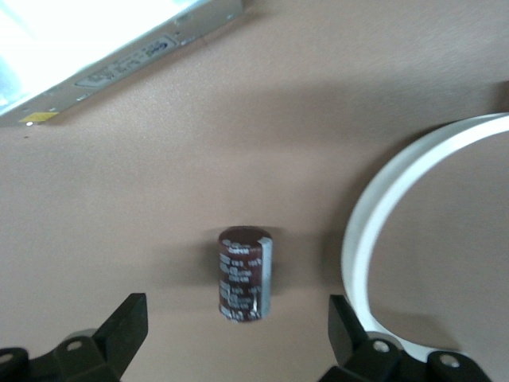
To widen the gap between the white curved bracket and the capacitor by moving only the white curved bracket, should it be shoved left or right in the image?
Right
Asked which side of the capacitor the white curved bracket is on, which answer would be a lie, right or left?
Left
